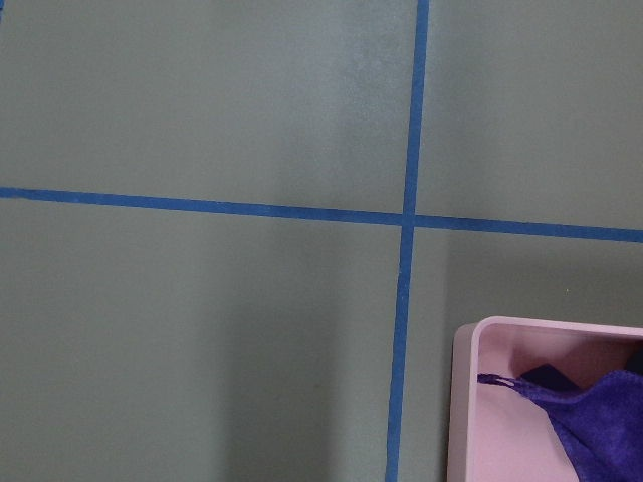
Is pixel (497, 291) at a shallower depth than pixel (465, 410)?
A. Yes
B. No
B. No
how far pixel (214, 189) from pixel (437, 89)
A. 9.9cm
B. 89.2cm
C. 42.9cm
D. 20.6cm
D. 20.6cm
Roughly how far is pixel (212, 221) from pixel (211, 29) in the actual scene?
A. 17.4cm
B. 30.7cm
A. 17.4cm
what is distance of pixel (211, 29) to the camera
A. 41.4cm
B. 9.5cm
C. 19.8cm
A. 41.4cm
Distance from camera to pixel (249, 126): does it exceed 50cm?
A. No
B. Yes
A. No
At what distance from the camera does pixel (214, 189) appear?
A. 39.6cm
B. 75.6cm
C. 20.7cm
A. 39.6cm
